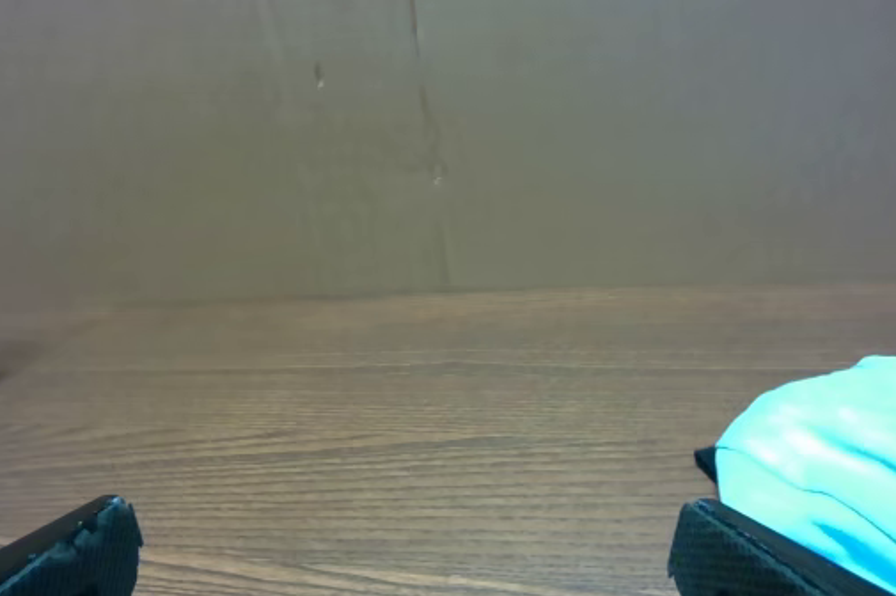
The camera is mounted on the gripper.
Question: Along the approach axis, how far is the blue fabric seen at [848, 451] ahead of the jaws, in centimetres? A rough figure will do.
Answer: 18cm in the pointing direction.

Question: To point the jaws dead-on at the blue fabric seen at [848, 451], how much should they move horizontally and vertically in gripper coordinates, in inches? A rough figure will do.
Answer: Shift 9in right and 5in down.

